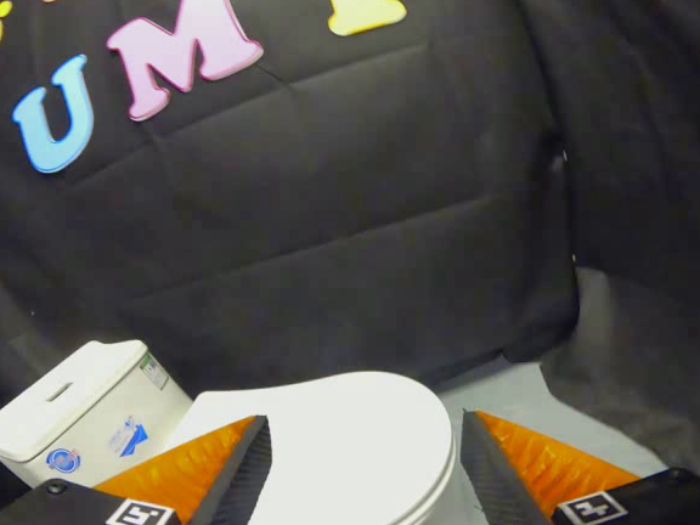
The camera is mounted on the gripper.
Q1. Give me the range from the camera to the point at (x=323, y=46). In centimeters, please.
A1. Maybe 73.4 centimetres.

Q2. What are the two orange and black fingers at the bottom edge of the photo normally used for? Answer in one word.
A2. Gripping

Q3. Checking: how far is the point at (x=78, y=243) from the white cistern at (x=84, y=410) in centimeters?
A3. About 73.7 centimetres apart.

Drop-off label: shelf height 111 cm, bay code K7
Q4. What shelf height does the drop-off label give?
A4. 111 cm

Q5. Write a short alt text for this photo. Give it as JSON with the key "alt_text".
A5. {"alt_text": "A white toilet with its lid closed, seen between two orange and black gripper fingers, with colorful letters on the wall behind"}

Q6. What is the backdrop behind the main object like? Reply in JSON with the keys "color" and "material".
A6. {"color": "black", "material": "creased sheet or fabric"}

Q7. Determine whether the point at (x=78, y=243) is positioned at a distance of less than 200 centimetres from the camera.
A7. Yes.

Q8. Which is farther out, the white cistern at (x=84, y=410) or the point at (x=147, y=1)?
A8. The point at (x=147, y=1) is further.

